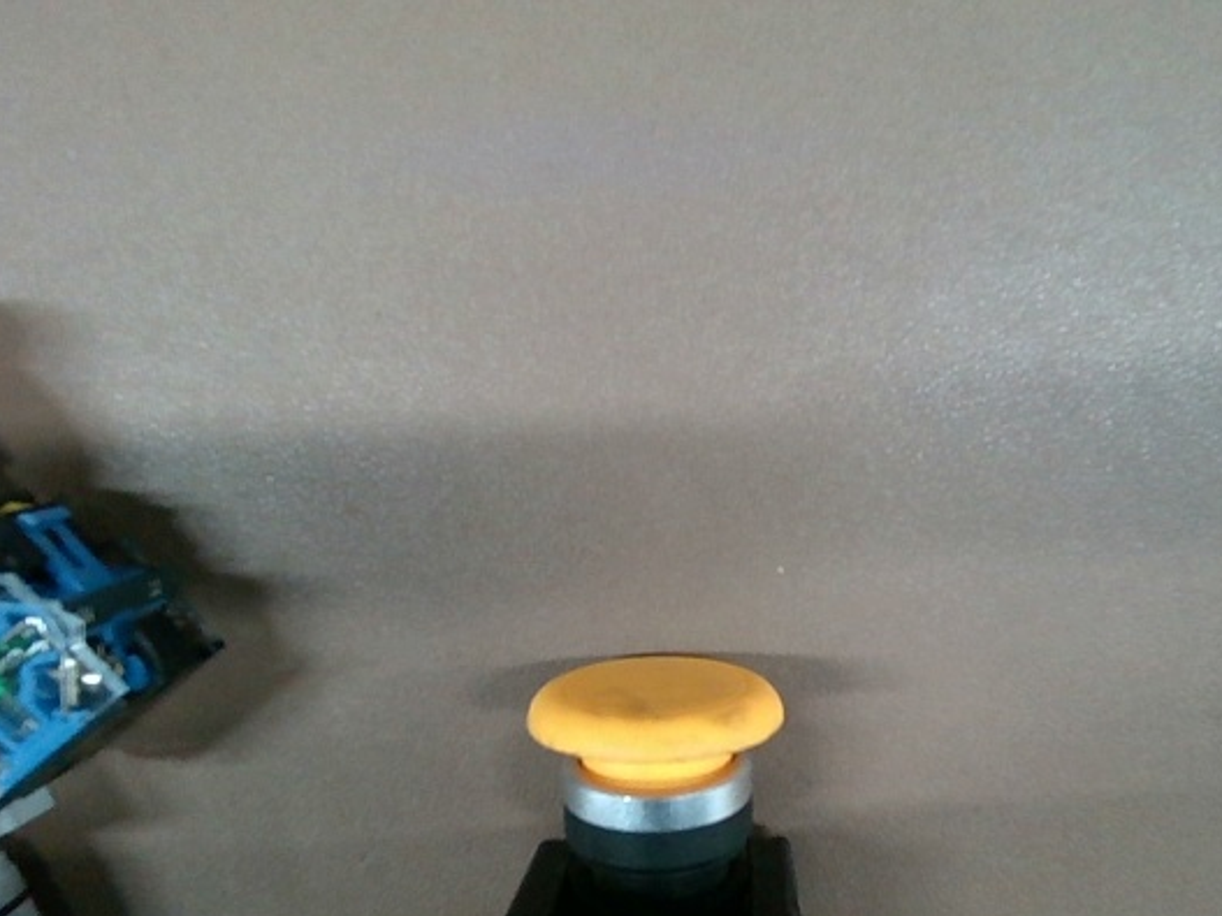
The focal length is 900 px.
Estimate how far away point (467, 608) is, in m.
0.16
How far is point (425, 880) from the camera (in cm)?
16.4
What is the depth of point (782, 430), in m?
0.15
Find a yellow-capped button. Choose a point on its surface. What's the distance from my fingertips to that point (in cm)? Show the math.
Where the fingertips would meet: at (662, 887), depth ≈ 16.4 cm
Yellow-capped button: at (652, 724), depth ≈ 13.3 cm
Forward = object depth - fingertip depth = 13.3 - 16.4 = -3.1 cm
Right of the fingertips ≈ 0.1 cm
Down from the fingertips ≈ -3.5 cm
Total distance = √(forward² + right² + down²) = √((-3.1)² + 0.1² + (-3.5)²) = 4.7 cm
